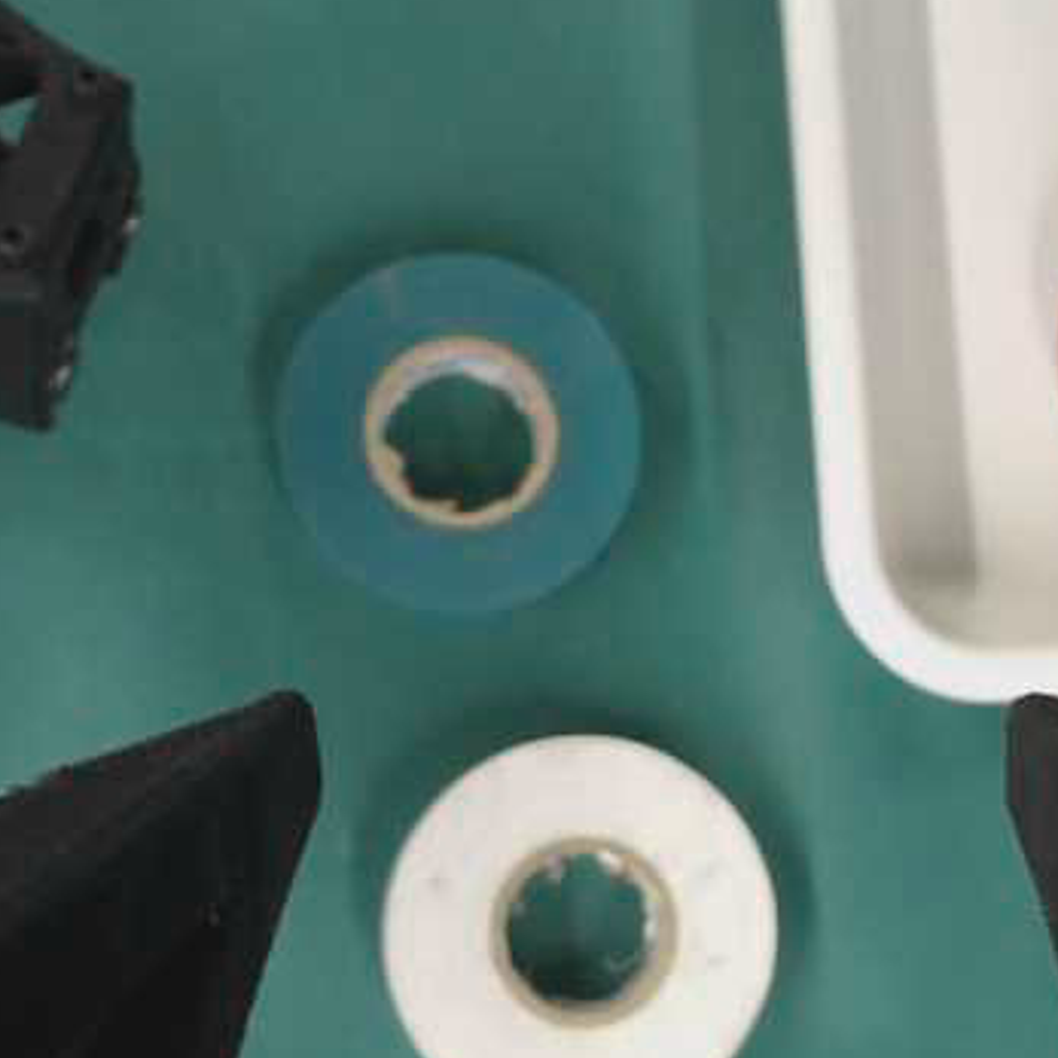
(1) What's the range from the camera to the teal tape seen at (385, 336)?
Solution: 0.381 m
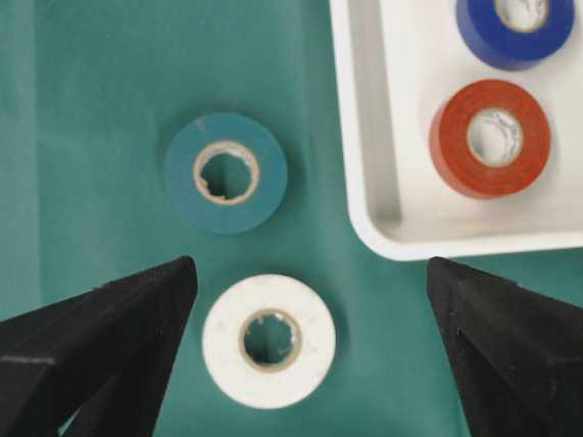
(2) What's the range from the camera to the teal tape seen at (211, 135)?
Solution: 0.380 m
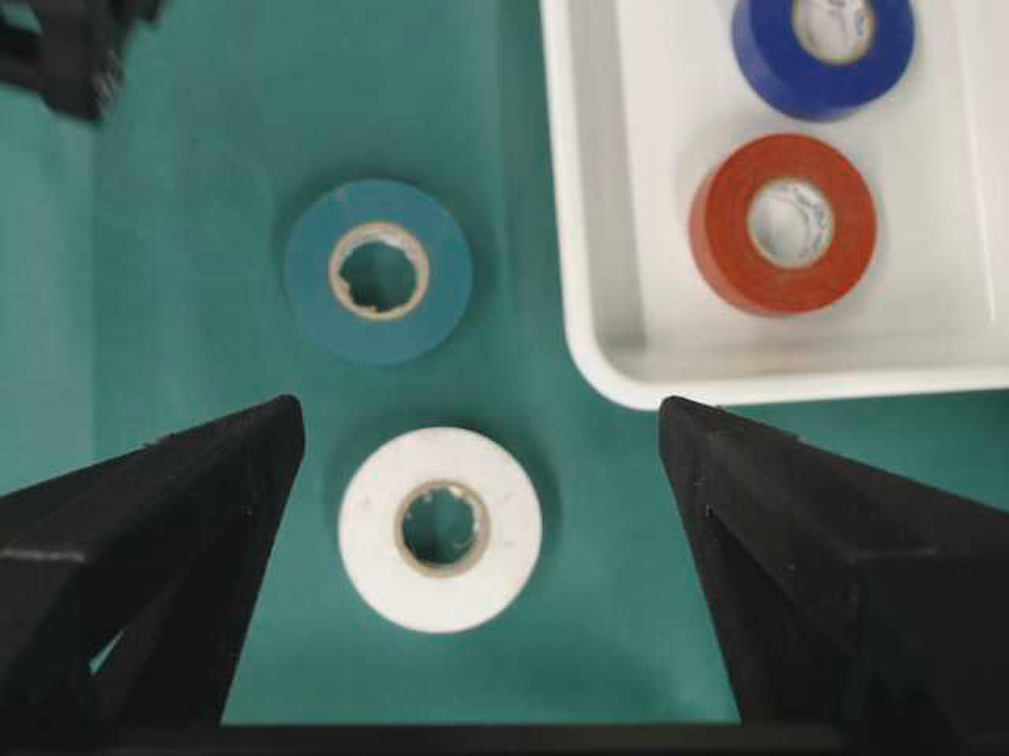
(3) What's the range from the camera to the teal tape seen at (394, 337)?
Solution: 0.382 m
